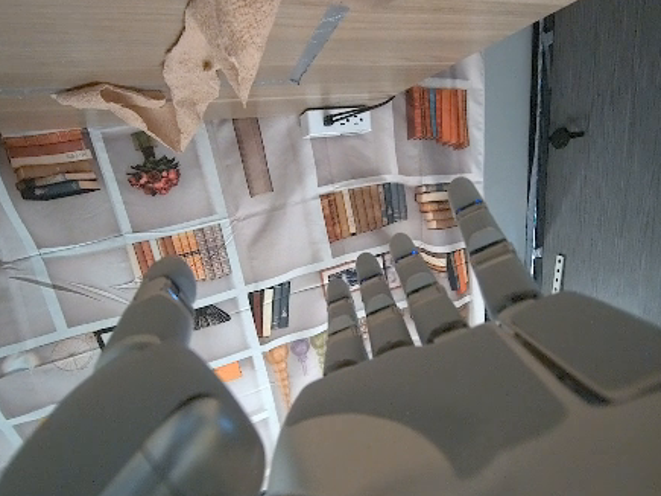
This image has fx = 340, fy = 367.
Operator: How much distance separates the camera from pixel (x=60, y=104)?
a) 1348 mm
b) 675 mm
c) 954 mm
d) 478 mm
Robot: d)
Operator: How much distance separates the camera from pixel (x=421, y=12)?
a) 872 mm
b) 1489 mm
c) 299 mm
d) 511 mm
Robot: c)
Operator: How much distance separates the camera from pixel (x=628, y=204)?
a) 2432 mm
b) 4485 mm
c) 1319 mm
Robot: c)
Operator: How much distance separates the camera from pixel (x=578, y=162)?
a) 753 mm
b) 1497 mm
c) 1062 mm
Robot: b)
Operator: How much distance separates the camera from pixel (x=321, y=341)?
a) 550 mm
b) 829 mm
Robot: b)
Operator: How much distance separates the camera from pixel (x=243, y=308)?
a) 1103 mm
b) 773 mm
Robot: b)
